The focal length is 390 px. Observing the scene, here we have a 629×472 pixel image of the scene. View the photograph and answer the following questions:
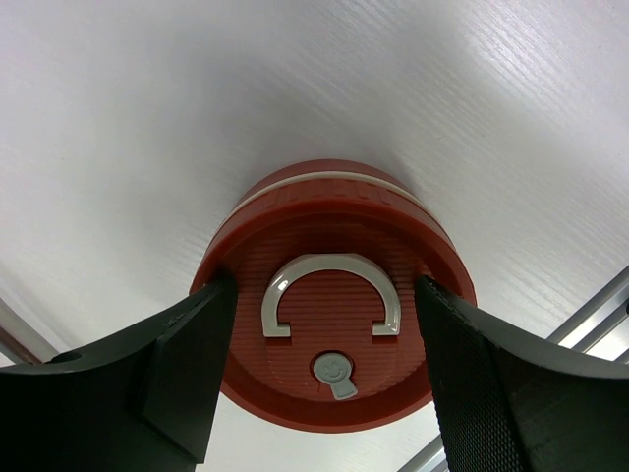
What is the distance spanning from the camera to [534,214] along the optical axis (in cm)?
20.3

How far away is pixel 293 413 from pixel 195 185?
12.0cm

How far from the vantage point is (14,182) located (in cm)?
19.3

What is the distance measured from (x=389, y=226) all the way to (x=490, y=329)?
54 millimetres

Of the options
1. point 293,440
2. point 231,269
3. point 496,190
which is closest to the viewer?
point 231,269

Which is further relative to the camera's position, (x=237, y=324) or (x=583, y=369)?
(x=237, y=324)

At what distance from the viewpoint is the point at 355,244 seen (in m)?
0.14

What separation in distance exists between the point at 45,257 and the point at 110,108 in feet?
0.31

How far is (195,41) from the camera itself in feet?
0.55

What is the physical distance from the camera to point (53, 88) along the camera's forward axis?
17.5 cm

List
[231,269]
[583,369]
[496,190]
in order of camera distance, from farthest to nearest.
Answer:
[496,190] > [231,269] > [583,369]

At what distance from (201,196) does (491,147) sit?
5.80 inches

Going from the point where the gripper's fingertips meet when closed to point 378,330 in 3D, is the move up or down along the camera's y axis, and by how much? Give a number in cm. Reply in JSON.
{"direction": "down", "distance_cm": 1.8}

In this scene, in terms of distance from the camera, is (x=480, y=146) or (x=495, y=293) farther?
(x=495, y=293)

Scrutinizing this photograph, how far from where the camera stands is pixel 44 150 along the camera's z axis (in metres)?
0.19

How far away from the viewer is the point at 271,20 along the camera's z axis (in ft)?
0.54

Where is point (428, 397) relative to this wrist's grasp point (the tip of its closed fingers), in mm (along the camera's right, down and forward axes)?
(46, 51, 16)

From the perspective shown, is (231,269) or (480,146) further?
(480,146)

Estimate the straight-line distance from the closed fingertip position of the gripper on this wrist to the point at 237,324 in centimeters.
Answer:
3.9

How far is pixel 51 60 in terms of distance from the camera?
17.0 centimetres

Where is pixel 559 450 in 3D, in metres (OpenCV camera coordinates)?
(0.038, 0.034, 0.060)

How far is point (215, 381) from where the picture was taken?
0.411 feet

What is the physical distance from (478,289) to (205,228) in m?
0.16

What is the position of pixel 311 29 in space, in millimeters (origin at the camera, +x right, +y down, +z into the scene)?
(-4, -90, 166)

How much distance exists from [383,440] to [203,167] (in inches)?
8.74

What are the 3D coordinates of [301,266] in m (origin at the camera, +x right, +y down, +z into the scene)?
(-0.007, 0.011, 0.139)

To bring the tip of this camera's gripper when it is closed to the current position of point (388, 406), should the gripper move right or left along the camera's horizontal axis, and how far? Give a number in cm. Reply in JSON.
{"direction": "right", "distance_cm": 3.0}
